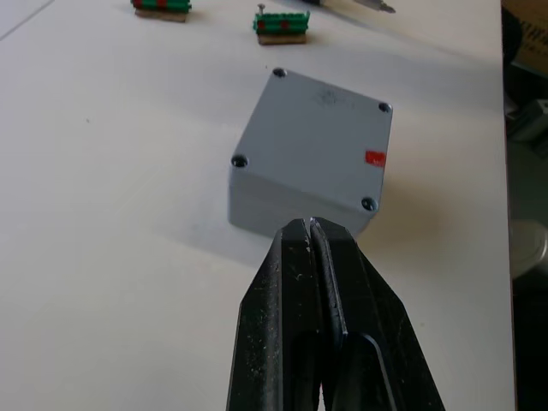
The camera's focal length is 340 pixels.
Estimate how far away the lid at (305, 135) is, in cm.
16.6
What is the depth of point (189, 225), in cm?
19.0
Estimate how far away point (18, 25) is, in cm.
24.6
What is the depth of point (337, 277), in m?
0.07
